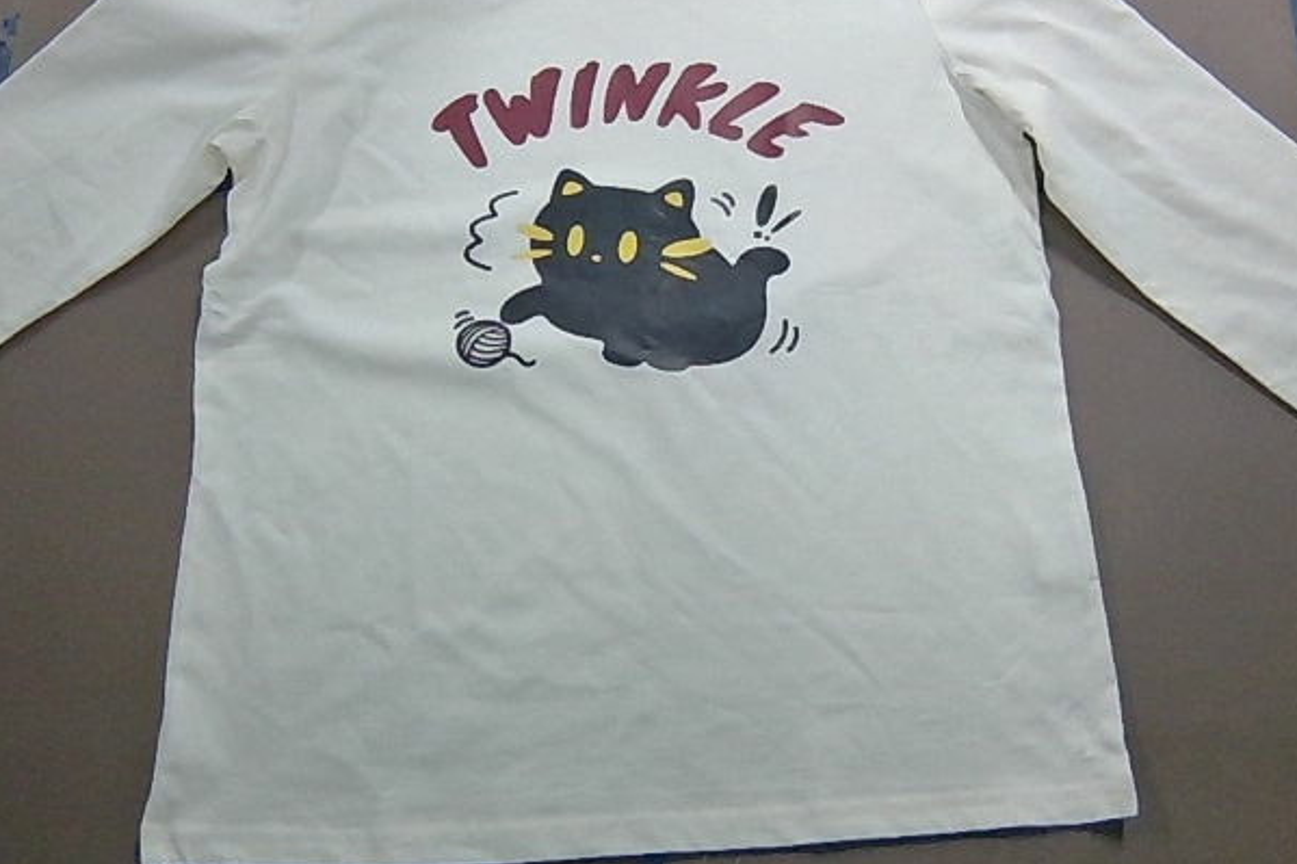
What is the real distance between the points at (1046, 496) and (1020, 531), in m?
0.03
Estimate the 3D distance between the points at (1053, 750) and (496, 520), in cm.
31.8
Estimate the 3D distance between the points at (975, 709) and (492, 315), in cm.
34.3
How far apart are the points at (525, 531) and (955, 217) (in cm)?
31.0
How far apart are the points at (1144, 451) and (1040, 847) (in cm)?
22.6
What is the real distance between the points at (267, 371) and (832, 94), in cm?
37.1
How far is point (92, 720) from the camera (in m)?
0.79
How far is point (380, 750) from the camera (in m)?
0.78
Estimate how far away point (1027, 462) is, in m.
0.84
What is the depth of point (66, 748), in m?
0.79
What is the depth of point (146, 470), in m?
0.83
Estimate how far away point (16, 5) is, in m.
0.94
